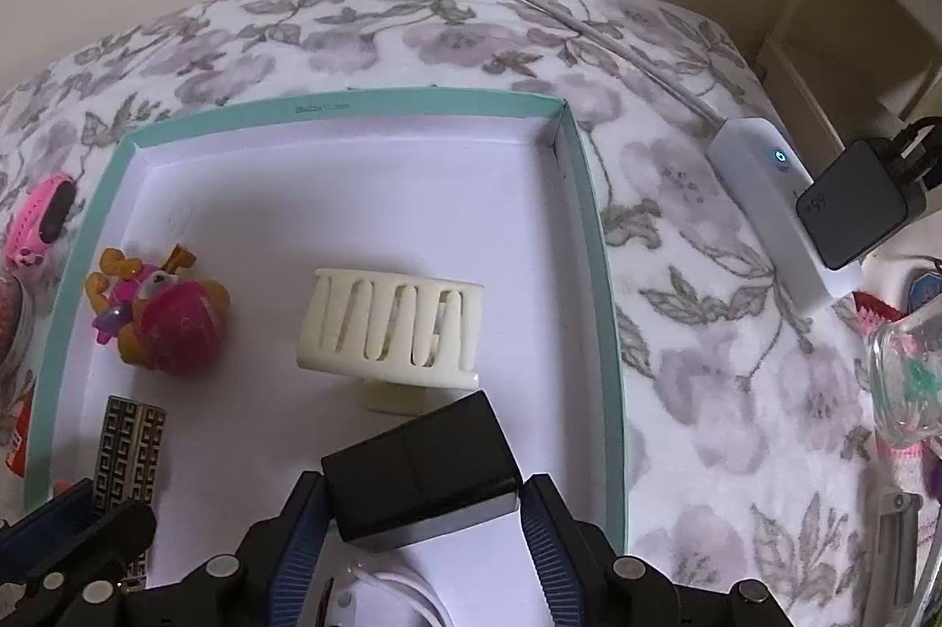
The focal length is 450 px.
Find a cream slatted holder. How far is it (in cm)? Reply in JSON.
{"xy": [392, 326], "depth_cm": 12.2}
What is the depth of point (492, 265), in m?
0.179
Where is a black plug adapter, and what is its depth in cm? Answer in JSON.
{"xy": [420, 478], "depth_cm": 11.2}
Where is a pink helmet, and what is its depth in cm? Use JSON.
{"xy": [168, 319], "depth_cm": 13.6}
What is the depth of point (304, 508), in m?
0.101
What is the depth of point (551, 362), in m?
0.167
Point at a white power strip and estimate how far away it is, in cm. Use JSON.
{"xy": [767, 204], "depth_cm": 17.3}
